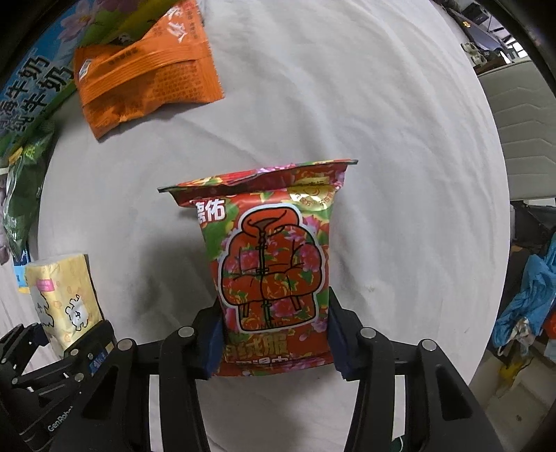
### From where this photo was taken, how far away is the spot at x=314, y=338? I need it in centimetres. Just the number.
9.4

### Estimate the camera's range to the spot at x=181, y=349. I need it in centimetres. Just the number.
6.5

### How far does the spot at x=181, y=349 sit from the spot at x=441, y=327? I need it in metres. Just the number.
0.175

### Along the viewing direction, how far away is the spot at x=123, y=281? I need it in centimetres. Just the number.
11.3

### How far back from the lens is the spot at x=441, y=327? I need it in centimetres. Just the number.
12.0

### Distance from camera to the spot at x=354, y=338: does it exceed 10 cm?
no

